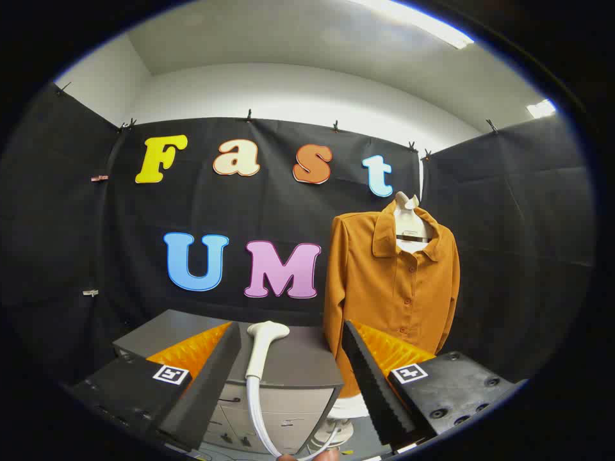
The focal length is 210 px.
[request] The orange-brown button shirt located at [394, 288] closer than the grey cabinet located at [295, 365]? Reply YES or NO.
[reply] NO.
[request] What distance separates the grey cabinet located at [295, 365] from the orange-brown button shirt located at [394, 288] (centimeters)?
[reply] Somewhere around 32.5 cm.
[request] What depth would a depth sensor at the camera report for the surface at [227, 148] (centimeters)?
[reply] Looks like 95.1 cm.
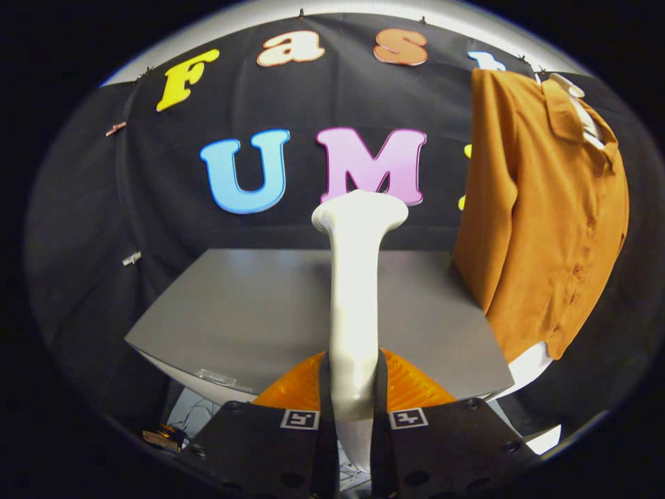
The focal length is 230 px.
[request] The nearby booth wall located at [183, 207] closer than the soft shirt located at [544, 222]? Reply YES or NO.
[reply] NO.
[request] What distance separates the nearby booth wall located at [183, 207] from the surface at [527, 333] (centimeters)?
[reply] Somewhere around 109.8 cm.
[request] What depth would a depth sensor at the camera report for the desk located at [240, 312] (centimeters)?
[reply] Looks like 28.3 cm.
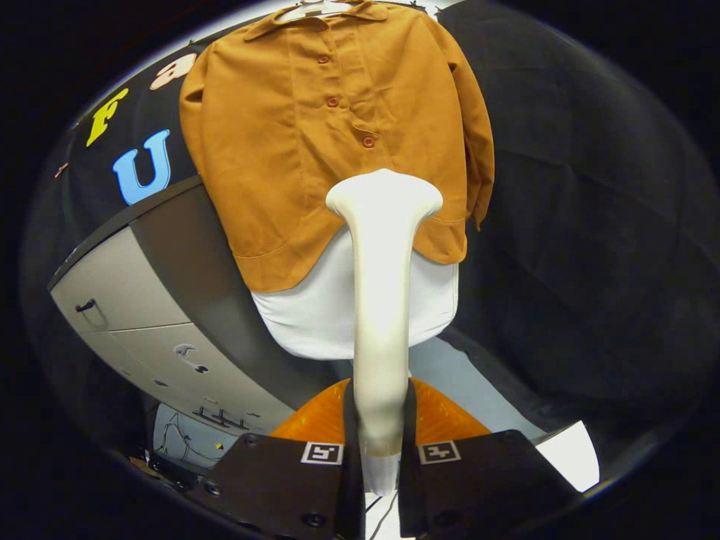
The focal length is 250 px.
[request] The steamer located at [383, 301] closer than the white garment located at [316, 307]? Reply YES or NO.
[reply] YES.
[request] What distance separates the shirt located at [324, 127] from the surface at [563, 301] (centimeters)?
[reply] Somewhere around 76.7 cm.
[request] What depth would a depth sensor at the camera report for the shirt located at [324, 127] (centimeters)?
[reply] Looks like 26.9 cm.
